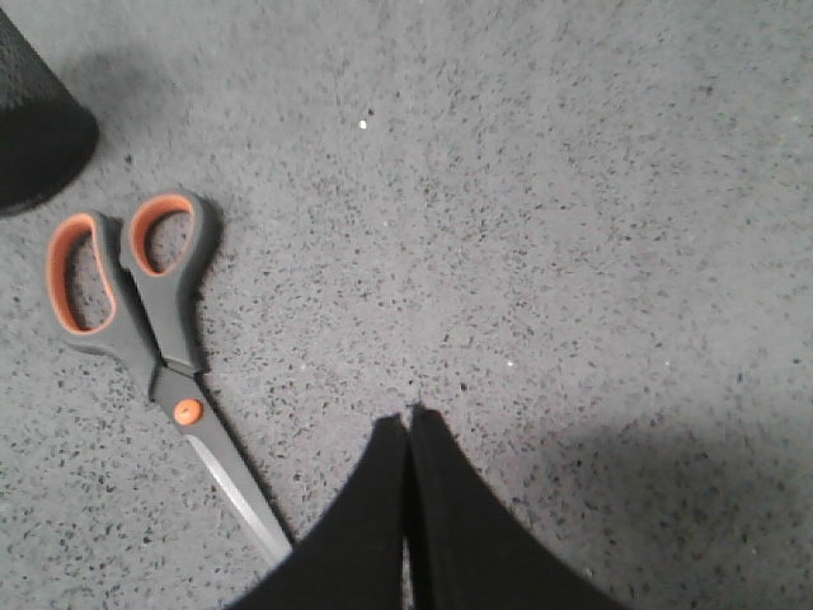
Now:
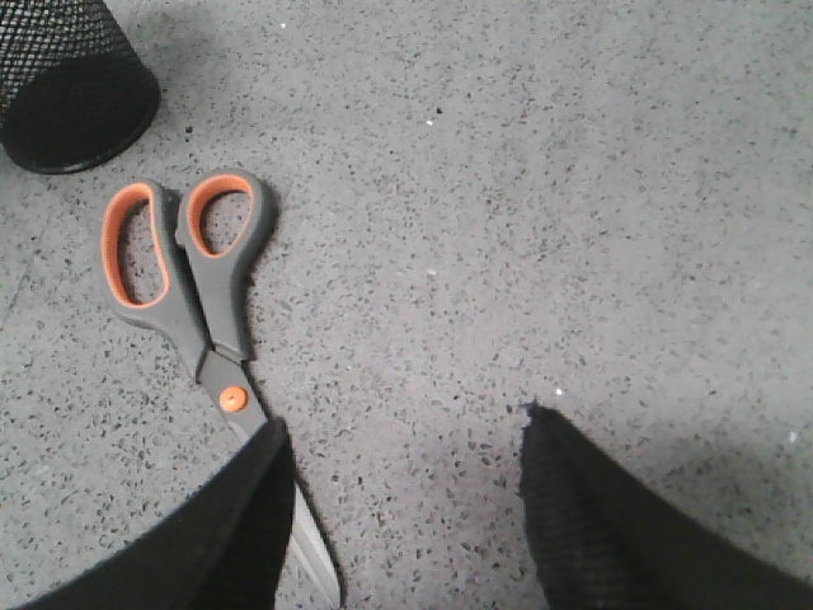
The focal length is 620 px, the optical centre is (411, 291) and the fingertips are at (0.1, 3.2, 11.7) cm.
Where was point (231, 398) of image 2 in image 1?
[185, 411]
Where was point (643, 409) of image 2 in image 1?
[592, 370]
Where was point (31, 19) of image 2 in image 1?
out of view
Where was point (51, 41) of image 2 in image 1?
out of view
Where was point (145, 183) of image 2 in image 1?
[86, 214]
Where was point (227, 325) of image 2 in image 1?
[177, 340]
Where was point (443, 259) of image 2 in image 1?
[387, 251]
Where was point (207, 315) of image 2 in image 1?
[156, 333]
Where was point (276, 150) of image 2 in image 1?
[215, 168]
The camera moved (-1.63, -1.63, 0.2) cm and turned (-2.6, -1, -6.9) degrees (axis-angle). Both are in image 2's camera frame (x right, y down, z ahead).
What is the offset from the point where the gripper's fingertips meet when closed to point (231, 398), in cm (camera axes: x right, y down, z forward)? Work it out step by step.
Same point in image 1: (185, 411)
Lens distortion: small
With the camera's turn undone = (185, 411) rotated by (2.6, 1, 6.9) degrees = (188, 355)
Parallax in x = 188 − 231 = -43 px
Pixels from centre = 188 − 411 = -223 px
Depth = (focal length × move right − pixels from centre × move ahead) ÷ parallax = (620 × (-1.63) − (-223) × 0.2) ÷ (-43) = (-1010.6 − (-44.6)) ÷ (-43) = -966 ÷ (-43) = 22.5 cm
Right of the camera = (x − centre x) × depth ÷ focal length = (231 − 411) × 22.5 ÷ 620 = -6.5 cm
Down from the camera = (y − centre y) × depth ÷ focal length = (398 − 291) × 22.5 ÷ 620 = 3.9 cm
Offset = (right, down, depth) − fingertips = (-6.5, 3.9, 22.5) − (0.1, 3.2, 11.7) = (-6.6, 0.7, 10.8) cm
If I closed now, would that point be between the fingertips? no
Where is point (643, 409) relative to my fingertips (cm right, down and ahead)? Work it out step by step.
Same point in image 1: (592, 370)
Lens distortion: small
With the camera's turn undone = (592, 370) rotated by (2.6, 1, 6.9) degrees = (594, 364)
Parallax in x = 594 − 643 = -49 px
Pixels from centre = 594 − 411 = 183 px
Depth = (focal length × move right − pixels from centre × move ahead) ÷ parallax = (620 × (-1.63) − 183 × 0.2) ÷ (-49) = (-1010.6 − 36.6) ÷ (-49) = -1047.2 ÷ (-49) = 21.4 cm
Right of the camera = (x − centre x) × depth ÷ focal length = (643 − 411) × 21.4 ÷ 620 = 8.0 cm
Down from the camera = (y − centre y) × depth ÷ focal length = (409 − 291) × 21.4 ÷ 620 = 4.1 cm
Offset = (right, down, depth) − fingertips = (8.0, 4.1, 21.4) − (0.1, 3.2, 11.7) = (7.9, 0.9, 9.7) cm
If I closed now, would that point be between the fingertips? no
